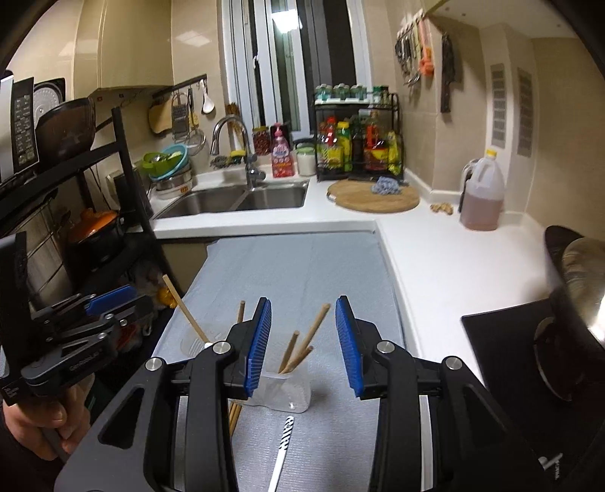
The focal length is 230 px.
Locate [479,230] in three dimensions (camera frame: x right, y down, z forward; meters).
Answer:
(0.546, -0.055, 0.561)

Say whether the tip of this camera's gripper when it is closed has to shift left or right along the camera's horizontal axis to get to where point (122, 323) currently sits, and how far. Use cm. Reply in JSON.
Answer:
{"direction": "left", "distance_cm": 14.5}

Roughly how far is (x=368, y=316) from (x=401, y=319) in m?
0.07

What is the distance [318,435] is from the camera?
25.1 centimetres

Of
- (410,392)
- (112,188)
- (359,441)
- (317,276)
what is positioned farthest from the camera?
(112,188)

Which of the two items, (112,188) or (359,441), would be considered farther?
(112,188)

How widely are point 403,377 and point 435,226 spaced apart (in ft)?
2.16

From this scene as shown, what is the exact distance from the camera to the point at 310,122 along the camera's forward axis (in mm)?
1119

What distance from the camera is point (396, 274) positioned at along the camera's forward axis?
17.85 inches

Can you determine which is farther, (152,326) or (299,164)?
(299,164)

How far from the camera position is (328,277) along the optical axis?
541 millimetres

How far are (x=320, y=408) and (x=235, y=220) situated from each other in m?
0.63

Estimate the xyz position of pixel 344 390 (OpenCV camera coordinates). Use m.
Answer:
(0.067, 0.222, 0.309)

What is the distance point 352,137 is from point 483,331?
3.131ft

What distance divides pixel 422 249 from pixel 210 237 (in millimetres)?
661

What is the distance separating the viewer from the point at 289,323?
1.443 feet

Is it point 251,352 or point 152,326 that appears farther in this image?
point 152,326

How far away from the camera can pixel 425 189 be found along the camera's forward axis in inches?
28.74

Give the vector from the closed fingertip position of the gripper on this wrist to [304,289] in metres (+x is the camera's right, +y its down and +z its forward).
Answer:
(0.005, 0.057, 0.386)

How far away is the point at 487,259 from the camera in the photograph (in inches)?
17.63

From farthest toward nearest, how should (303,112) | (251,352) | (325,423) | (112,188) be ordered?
1. (303,112)
2. (112,188)
3. (325,423)
4. (251,352)

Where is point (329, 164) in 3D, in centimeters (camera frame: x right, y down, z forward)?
(12.1, -37.1, 98.5)

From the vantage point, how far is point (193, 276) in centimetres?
88.1

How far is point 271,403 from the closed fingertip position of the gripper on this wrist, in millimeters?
256

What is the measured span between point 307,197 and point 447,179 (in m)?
0.52

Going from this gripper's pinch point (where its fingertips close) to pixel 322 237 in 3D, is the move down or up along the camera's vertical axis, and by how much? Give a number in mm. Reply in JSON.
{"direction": "up", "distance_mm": 67}

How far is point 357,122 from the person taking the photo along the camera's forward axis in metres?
0.96
